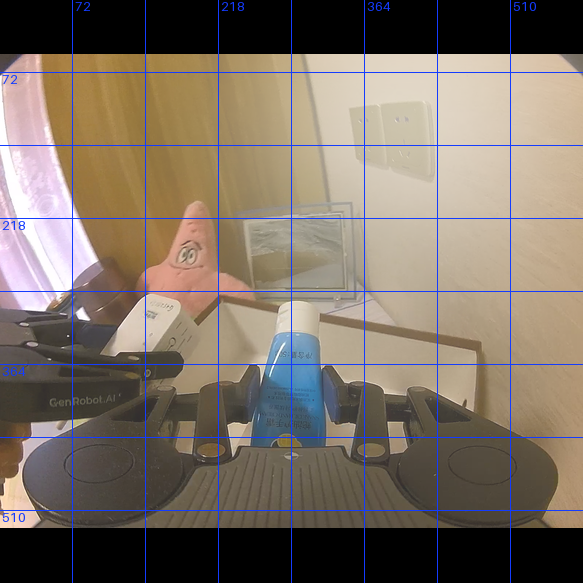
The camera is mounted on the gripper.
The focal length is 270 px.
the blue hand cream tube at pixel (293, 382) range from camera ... 5.0 in
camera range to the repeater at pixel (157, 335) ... 6.8 in
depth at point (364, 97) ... 10.9 in
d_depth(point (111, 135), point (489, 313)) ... 4.6 in
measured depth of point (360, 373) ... 13.2 in
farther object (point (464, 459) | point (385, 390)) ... point (385, 390)
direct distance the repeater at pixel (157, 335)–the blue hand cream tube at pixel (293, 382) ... 4.1 in
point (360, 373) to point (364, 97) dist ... 14.5 in
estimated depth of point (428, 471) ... 1.8 in
